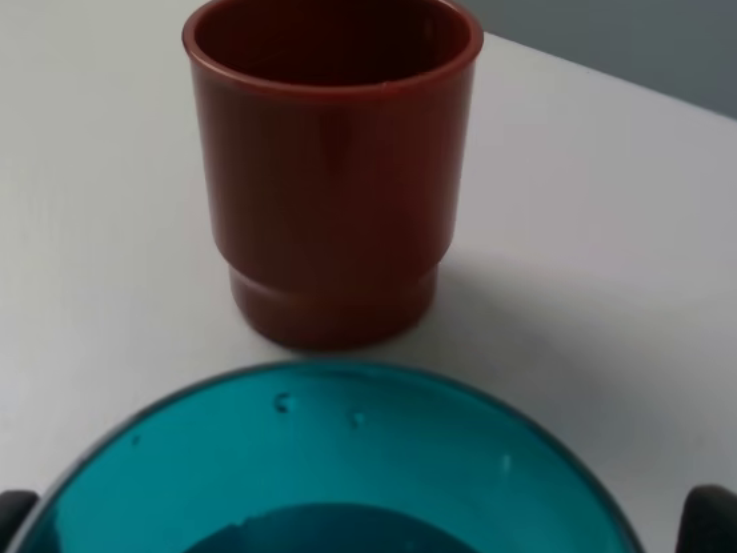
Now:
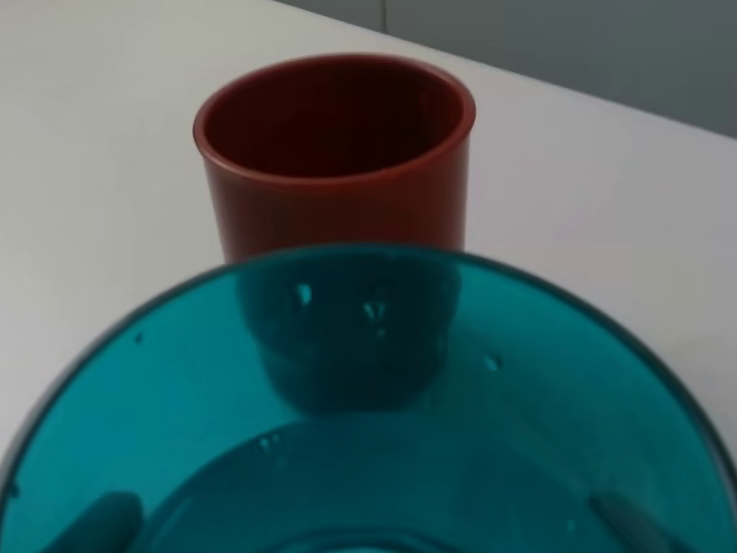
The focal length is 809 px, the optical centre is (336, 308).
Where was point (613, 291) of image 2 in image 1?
[607, 250]
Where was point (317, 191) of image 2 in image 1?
[314, 97]
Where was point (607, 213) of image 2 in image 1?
[603, 175]
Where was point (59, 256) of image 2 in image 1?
[29, 181]
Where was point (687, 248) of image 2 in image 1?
[684, 213]
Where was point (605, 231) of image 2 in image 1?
[601, 192]
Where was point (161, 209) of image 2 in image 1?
[141, 142]
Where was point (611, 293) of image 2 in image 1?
[605, 252]
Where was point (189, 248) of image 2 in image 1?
[168, 182]
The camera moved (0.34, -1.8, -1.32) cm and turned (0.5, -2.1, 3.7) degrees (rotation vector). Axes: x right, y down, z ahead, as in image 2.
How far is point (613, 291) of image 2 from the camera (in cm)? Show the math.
Match in image 1: (607, 250)
Lens distortion: small
Without the rotation = (607, 250) rotated by (-0.5, 2.1, -3.7) degrees = (636, 238)
Shift in y = 238 - 291 = -53 px
Pixels from centre = 238 - 308 = -70 px
Depth = (focal length * move down - pixels from centre * move ahead) / shift = (809 * (-1.8) - (-70) * (-1.32)) / (-53) = (-1456.2 - 92.4) / (-53) = -1548.6 / (-53) = 29.2 cm
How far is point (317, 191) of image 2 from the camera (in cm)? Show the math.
Match in image 1: (314, 97)
Lens distortion: small
Without the rotation = (314, 97) rotated by (-0.5, 2.1, -3.7) degrees = (330, 106)
Shift in y = 106 - 191 = -85 px
Pixels from centre = 106 - 308 = -202 px
Depth = (focal length * move down - pixels from centre * move ahead) / shift = (809 * (-1.8) - (-202) * (-1.32)) / (-85) = (-1456.2 - 266.64) / (-85) = -1722.84 / (-85) = 20.3 cm
